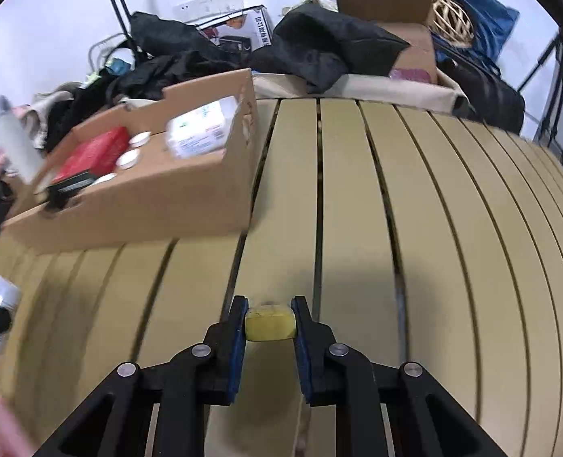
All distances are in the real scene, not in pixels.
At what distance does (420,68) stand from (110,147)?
590mm

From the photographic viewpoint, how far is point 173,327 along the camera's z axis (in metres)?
0.15

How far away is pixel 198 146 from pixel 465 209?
269mm

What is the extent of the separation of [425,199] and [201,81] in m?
0.29

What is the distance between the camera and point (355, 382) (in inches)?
2.46

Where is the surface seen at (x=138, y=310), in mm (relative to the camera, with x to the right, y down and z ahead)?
(-108, 61, 159)

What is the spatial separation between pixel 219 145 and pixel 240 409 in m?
0.23

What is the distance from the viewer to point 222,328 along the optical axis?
0.10 meters

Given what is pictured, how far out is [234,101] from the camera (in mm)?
246

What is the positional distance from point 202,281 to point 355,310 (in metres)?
0.11

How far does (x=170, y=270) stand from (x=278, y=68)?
35.4cm

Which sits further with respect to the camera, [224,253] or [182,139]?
[182,139]

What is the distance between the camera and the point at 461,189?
8.02 inches

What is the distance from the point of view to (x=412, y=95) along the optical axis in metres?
0.33

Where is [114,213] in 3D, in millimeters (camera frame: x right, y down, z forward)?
(-129, -13, 162)

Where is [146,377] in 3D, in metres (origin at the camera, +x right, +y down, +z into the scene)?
(-0.046, 0.051, 0.065)

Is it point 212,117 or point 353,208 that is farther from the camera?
point 212,117

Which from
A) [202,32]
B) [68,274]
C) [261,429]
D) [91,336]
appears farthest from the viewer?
[202,32]

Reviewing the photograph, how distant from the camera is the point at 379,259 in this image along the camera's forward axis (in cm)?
16.9

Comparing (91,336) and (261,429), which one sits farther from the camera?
(91,336)

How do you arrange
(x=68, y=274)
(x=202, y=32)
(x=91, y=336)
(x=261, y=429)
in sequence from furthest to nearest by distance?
(x=202, y=32), (x=68, y=274), (x=91, y=336), (x=261, y=429)

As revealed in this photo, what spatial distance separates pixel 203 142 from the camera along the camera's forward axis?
0.23 meters

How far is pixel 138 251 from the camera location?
19.3 centimetres
